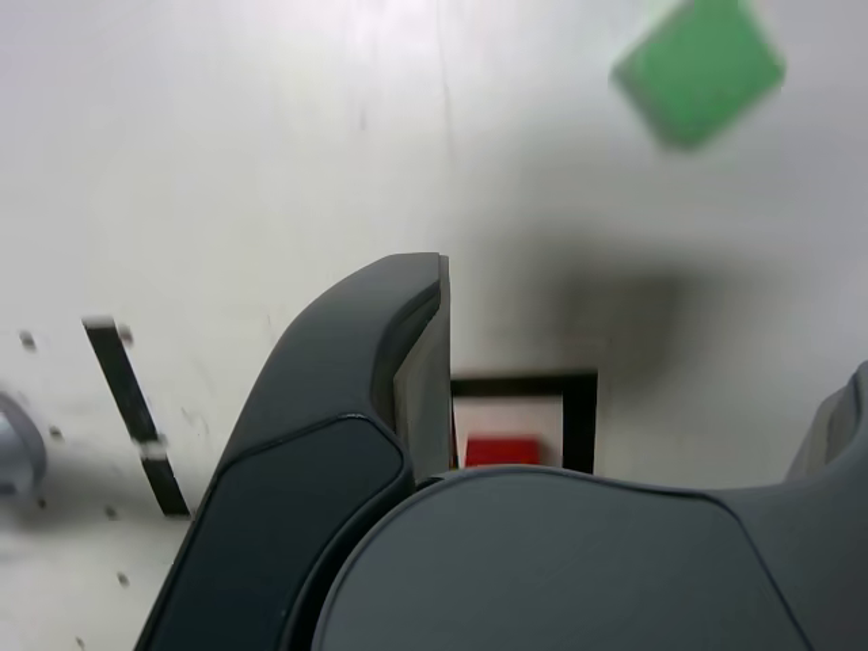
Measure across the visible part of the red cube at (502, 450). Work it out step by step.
Real span ~ 4.2 cm
Edge pixels: (465, 451), (541, 449)
Span in the image = sqrt((541 - 465)**2 + (451 - 449)**2) = 76 px
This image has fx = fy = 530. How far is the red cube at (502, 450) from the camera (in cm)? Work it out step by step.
Depth = focal length * real span / span in the image = 530 * 4.2 / 76 = 29.3 cm
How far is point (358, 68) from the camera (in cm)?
23.2
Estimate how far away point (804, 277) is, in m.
0.248
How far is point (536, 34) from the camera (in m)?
0.218
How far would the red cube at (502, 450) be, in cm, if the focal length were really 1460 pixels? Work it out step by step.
Depth = focal length * real span / span in the image = 1460 * 4.2 / 76 = 80.7 cm
